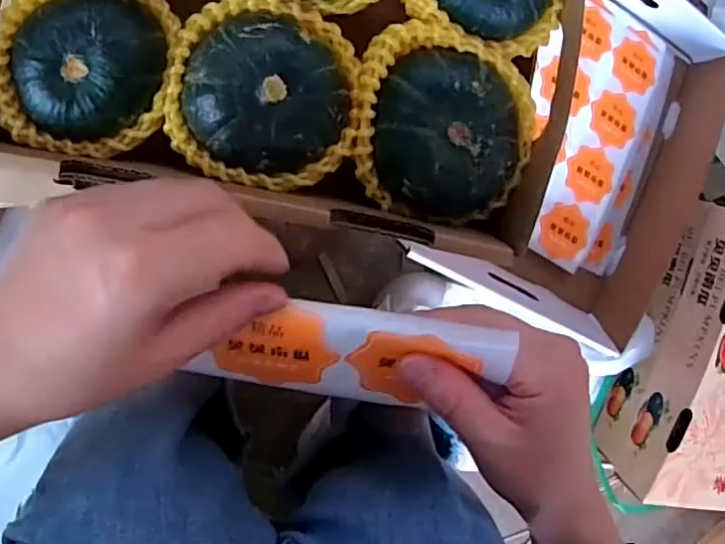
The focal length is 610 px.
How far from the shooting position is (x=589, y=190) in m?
0.614

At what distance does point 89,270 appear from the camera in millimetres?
185

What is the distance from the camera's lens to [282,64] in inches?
11.61

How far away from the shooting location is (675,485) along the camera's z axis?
56.5cm

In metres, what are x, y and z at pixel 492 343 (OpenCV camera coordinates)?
(0.053, 0.028, 0.244)

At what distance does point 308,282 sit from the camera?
0.611 m

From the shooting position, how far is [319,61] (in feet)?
0.994

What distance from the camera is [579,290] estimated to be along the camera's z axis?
66.4 centimetres

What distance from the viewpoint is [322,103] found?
0.308 m

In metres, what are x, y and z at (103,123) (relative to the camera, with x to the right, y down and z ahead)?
(-0.132, -0.080, 0.292)

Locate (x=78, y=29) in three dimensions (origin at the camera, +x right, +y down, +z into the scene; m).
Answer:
(-0.136, -0.126, 0.267)

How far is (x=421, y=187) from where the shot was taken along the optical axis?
331 mm
